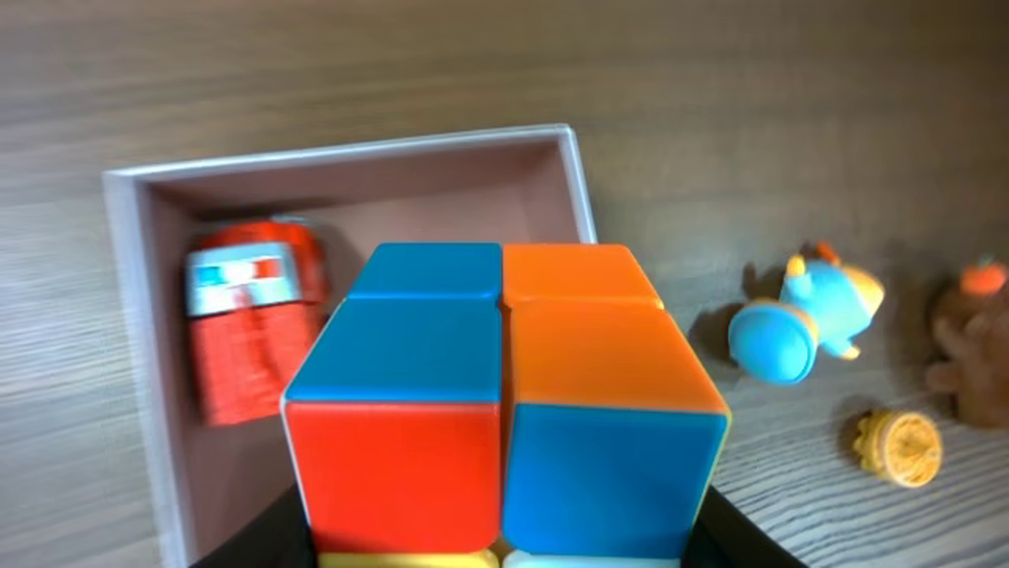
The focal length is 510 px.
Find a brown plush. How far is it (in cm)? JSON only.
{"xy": [971, 314], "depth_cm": 36.8}
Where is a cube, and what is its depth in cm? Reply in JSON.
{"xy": [621, 411], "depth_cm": 5.6}
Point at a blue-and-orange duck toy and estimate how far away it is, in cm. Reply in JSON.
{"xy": [822, 313], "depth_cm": 33.5}
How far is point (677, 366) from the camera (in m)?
0.063
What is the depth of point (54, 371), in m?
0.262
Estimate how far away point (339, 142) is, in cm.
30.7
